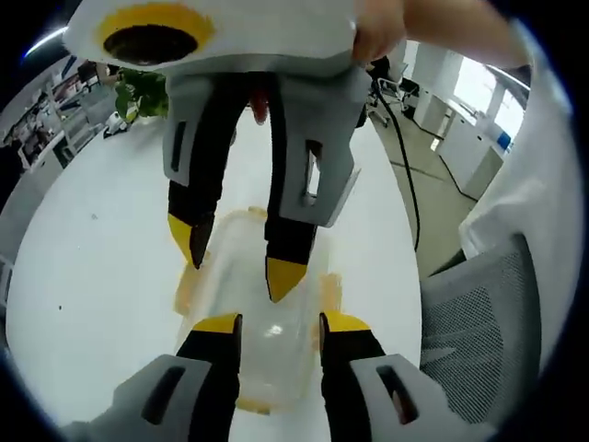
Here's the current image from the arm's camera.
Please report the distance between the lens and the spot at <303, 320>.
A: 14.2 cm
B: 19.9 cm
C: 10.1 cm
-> B
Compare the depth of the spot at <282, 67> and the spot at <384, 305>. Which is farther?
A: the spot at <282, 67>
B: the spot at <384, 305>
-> B
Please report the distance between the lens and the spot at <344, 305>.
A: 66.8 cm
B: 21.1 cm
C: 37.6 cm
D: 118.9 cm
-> B
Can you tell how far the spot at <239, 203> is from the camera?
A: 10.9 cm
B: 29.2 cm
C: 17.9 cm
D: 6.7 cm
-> B
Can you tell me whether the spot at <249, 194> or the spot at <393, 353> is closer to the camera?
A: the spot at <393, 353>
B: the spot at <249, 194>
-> A
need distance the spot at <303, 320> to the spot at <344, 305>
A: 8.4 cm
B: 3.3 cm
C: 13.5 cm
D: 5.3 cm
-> D
